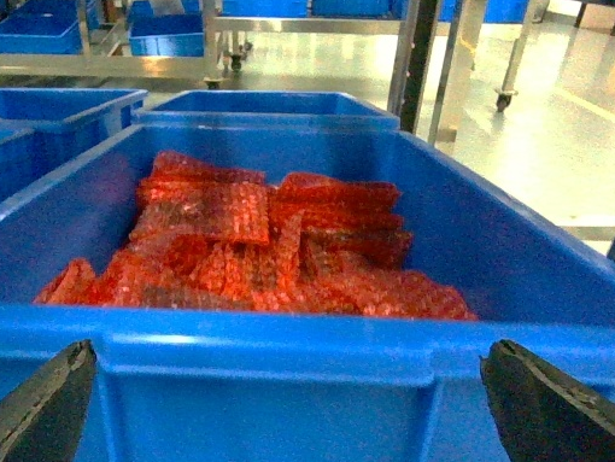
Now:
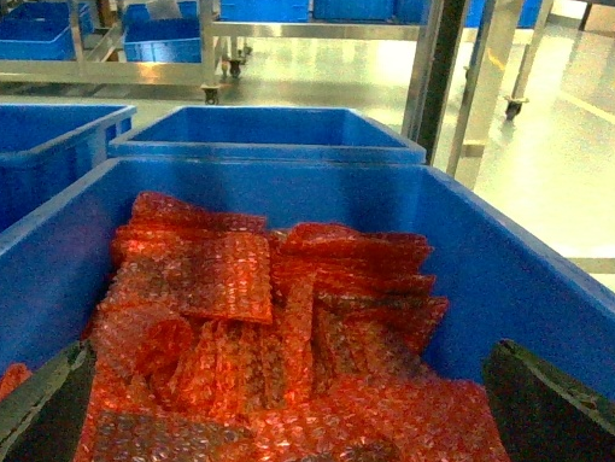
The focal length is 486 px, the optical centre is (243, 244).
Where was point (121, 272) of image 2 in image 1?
[146, 212]
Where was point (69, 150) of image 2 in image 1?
[93, 123]
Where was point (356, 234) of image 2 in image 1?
[338, 182]
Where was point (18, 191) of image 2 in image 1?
[54, 153]
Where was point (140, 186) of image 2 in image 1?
[159, 147]
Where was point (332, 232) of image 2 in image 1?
[318, 180]
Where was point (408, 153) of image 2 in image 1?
[384, 120]
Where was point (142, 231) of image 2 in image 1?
[162, 182]
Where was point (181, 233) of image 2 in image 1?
[194, 183]
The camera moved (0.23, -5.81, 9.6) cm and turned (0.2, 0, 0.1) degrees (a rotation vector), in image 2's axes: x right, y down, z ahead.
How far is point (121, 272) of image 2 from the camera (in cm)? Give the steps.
Match in image 1: (146, 212)
Lens distortion: small
Corrected for the turn = (146, 212) rotated by (-0.2, 0, -0.1) degrees = (146, 214)
Shift in y = 214 - 272 = -58 px
Pixels from centre = 214 - 244 = -30 px
Depth = (focal length * move down - pixels from centre * move ahead) / shift = (486 * (-5.81) - (-30) * 9.6) / (-58) = (-2823.66 - (-288)) / (-58) = -2535.66 / (-58) = 43.7 cm
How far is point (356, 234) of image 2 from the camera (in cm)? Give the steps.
Match in image 1: (338, 182)
Lens distortion: small
Corrected for the turn = (338, 182) rotated by (-0.2, 0, -0.1) degrees = (338, 184)
Shift in y = 184 - 234 = -50 px
Pixels from centre = 184 - 244 = -60 px
Depth = (focal length * move down - pixels from centre * move ahead) / shift = (486 * (-5.81) - (-60) * 9.6) / (-50) = (-2823.66 - (-576)) / (-50) = -2247.66 / (-50) = 45.0 cm
